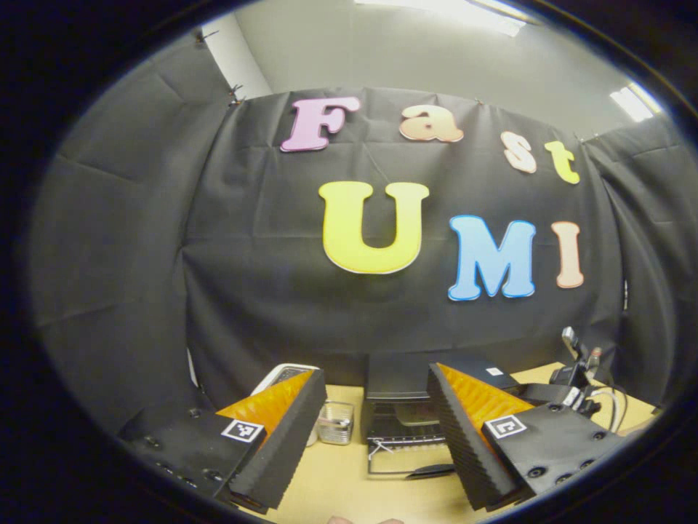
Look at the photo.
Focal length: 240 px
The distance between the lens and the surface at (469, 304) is 69.0 cm.
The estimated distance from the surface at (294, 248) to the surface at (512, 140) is 107.3 cm.
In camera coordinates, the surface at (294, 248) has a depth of 74.1 cm.
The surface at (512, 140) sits 71.7 cm from the camera.
